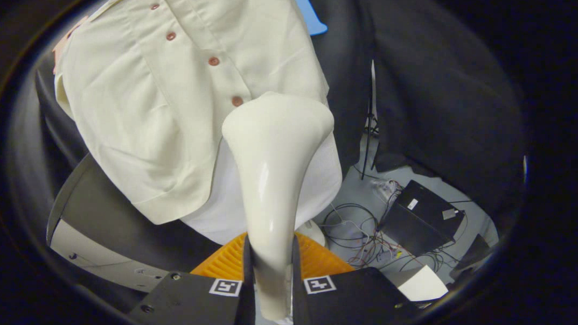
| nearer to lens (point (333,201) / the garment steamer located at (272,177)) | The garment steamer located at (272,177). |
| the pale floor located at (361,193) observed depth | 1165 millimetres. |
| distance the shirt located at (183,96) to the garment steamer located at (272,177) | 175 millimetres. |
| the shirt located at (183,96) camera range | 181 millimetres. |
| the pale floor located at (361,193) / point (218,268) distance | 1232 millimetres. |
